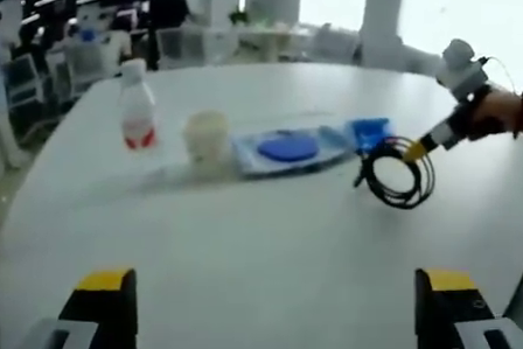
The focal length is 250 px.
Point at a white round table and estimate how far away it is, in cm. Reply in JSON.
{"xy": [277, 244], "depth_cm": 26.8}
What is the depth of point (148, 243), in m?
0.247
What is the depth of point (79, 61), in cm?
162.4
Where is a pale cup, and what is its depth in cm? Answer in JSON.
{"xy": [208, 140], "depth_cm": 31.5}
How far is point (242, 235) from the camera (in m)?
0.275
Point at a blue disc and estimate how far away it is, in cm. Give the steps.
Location: (287, 146)
Edges: (257, 148), (318, 148)
Span in the image = 318 - 257 = 61 px
Actual span ≈ 10.6 cm
Depth = focal length · actual span / span in the image = 250 · 10.6 / 61 = 43.4 cm
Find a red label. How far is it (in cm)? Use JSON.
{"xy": [147, 139], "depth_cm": 28.9}
